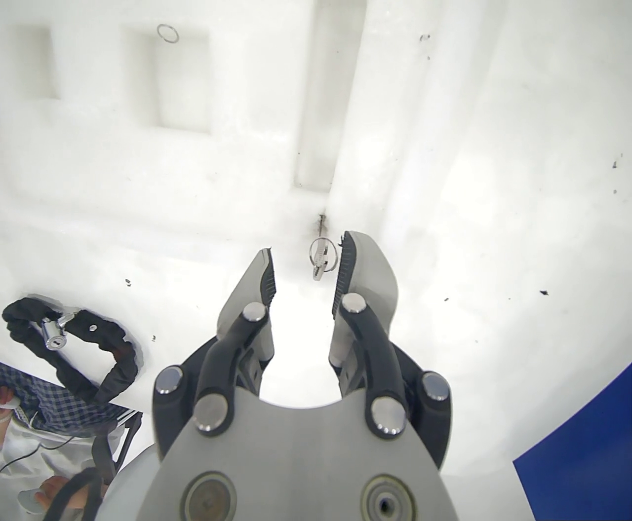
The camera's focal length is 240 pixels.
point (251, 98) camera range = 12 cm
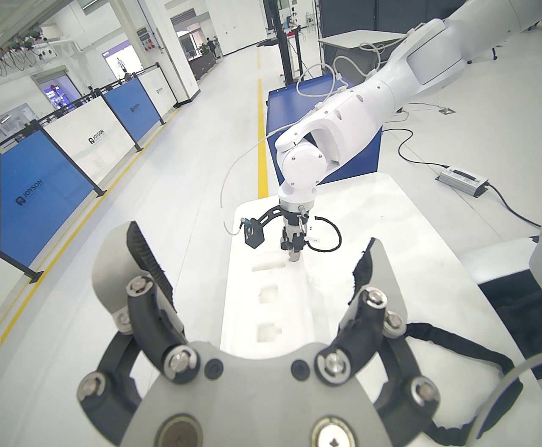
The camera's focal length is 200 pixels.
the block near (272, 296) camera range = 51 cm
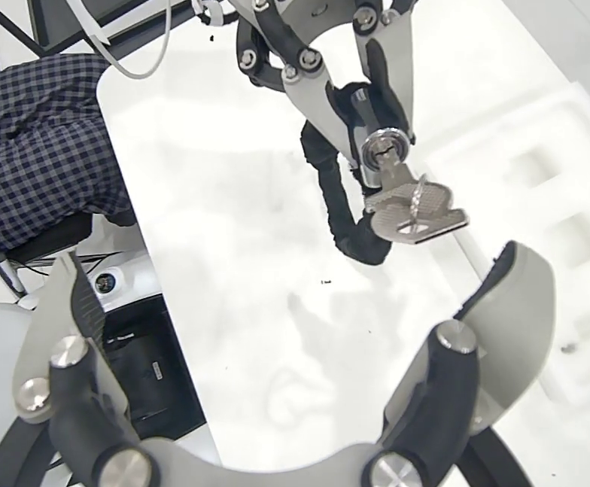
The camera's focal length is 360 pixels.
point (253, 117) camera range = 51 cm
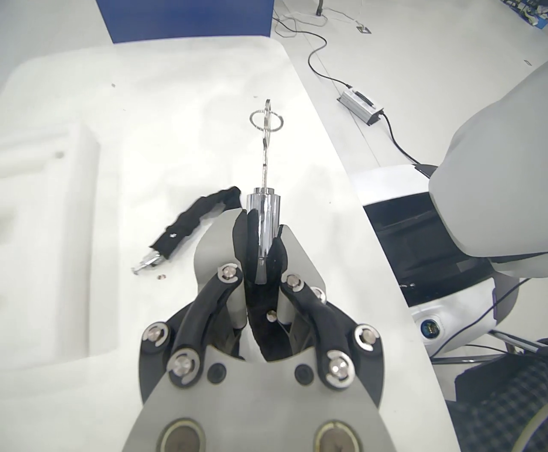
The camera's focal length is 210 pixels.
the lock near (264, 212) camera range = 12 cm
